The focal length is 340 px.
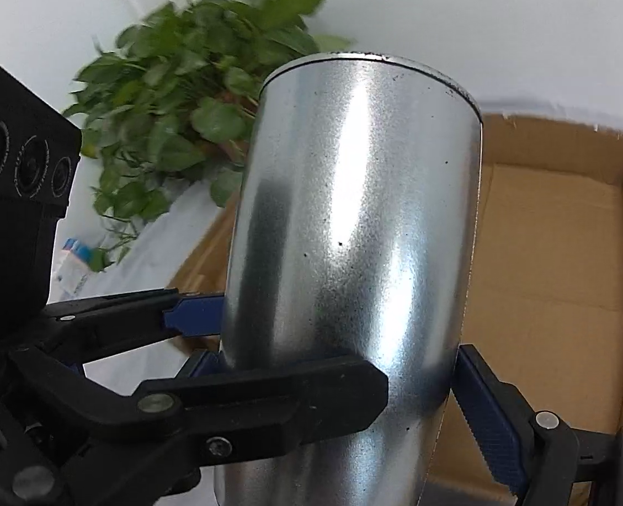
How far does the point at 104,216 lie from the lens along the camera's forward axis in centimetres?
67.5

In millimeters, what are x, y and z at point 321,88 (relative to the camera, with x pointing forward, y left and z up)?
(89, -2, 47)

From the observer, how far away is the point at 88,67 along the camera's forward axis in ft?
1.382

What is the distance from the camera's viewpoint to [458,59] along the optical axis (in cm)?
41.3

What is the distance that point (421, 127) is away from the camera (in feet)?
0.285

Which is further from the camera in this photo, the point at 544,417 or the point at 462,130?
the point at 462,130

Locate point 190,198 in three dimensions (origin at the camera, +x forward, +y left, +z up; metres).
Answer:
(0.630, 0.237, 0.107)

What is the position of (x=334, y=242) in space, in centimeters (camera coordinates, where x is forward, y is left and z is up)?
(8.6, -0.6, 0.3)

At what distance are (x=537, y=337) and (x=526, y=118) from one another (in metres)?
0.237

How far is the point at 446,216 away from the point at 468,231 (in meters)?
0.013

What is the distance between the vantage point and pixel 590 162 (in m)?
0.284

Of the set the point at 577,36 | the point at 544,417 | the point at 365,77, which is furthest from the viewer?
the point at 577,36

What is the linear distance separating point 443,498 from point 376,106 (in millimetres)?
289

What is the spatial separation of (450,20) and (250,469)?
20.72 inches

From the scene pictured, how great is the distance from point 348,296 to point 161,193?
25.28 inches

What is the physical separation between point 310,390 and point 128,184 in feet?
2.243

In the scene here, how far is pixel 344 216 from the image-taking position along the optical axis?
0.086 m

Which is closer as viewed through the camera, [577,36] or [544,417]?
[544,417]

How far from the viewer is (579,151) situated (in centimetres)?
28.5

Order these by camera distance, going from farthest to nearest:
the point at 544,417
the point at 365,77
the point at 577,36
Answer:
the point at 577,36, the point at 365,77, the point at 544,417

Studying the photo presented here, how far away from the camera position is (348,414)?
7.4 centimetres

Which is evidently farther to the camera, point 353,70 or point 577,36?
point 577,36

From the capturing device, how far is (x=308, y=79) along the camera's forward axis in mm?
92
